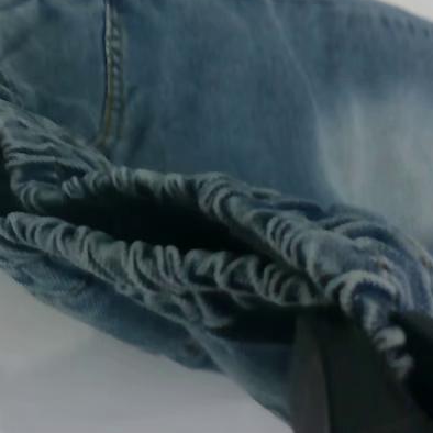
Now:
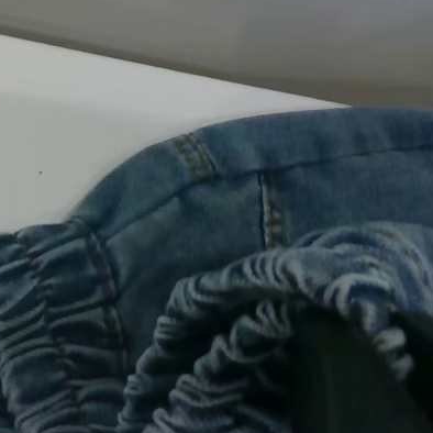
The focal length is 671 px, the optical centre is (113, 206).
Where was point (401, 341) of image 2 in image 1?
on the gripper
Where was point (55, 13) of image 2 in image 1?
out of view
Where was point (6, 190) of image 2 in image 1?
out of view
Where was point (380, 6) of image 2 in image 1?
out of view
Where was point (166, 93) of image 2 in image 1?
out of view
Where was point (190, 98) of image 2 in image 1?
out of view
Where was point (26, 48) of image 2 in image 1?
out of view
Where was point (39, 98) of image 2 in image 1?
out of view
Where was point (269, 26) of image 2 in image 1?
out of view
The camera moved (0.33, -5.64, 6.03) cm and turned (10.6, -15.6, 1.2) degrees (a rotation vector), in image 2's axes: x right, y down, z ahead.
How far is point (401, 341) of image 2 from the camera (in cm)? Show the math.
Match in image 1: it moves with the camera, so can't triangulate
Depth by eye ≈ 10.8 cm
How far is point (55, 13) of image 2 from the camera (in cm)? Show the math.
Match in image 1: out of view, so can't triangulate
Depth by eye ≈ 30.4 cm
